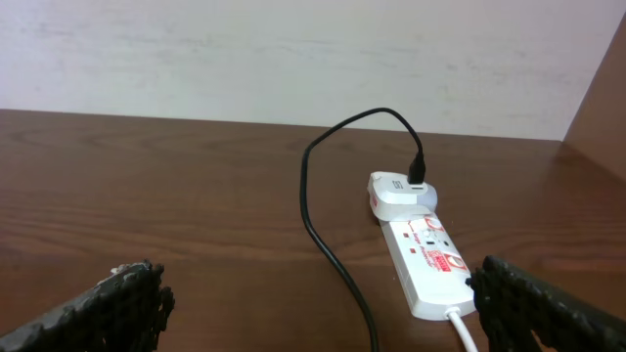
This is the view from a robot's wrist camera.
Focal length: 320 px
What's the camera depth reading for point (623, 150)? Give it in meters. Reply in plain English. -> It's 0.528 m away.
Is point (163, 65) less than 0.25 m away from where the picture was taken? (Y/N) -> N.
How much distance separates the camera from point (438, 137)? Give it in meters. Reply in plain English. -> Point (438, 137) sits about 0.624 m away.
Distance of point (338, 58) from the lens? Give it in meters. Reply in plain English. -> Approximately 0.567 m.
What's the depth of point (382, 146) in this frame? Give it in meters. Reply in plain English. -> I'd say 0.567 m.
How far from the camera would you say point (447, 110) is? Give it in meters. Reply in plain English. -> Close to 0.626 m.
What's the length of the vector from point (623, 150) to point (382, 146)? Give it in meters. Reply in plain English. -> They're about 0.397 m apart.
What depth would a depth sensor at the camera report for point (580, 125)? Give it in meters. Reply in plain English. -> Estimated at 0.622 m.
